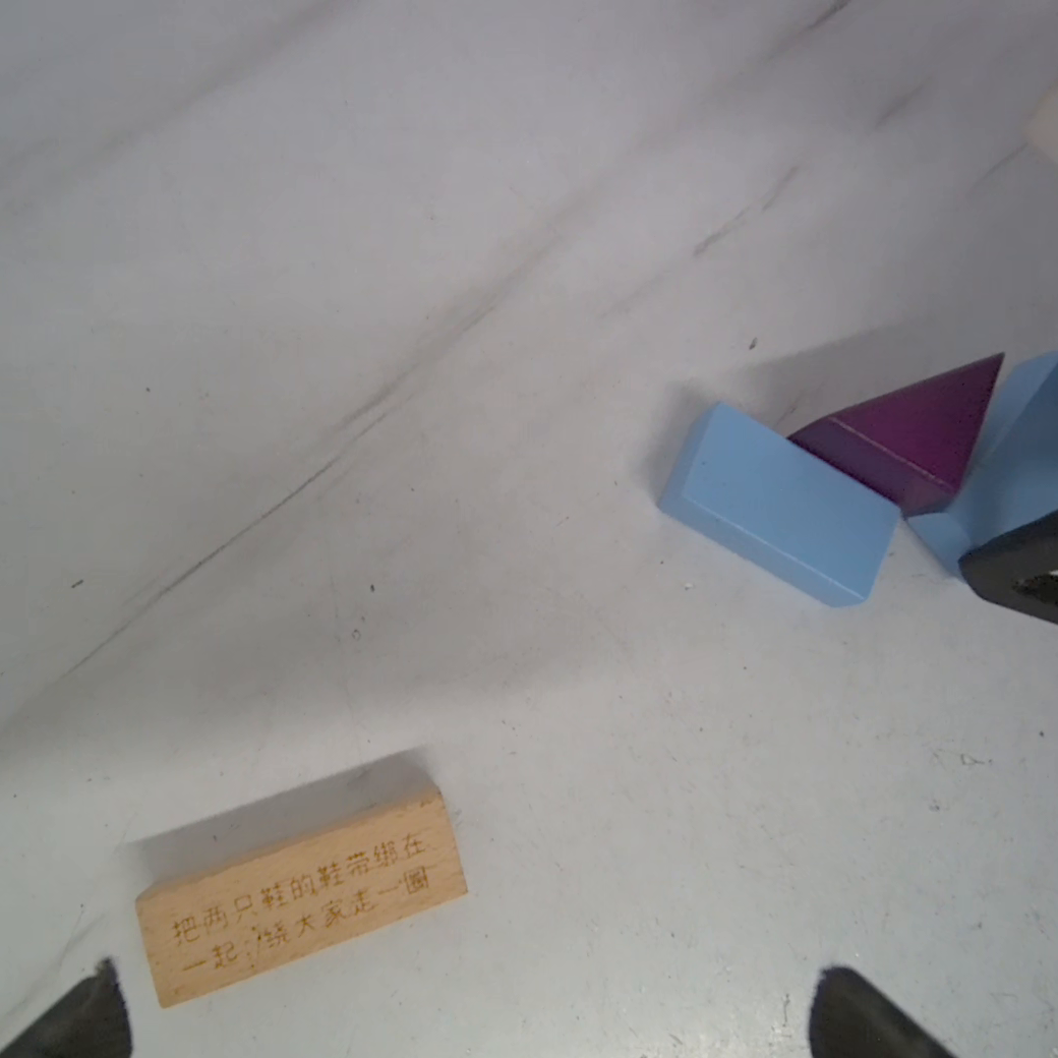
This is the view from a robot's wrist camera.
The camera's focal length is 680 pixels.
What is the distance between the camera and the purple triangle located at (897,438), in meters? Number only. 0.174
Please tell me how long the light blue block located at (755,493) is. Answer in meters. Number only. 0.062
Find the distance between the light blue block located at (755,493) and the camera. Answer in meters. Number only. 0.182
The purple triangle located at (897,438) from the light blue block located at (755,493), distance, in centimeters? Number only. 3.6
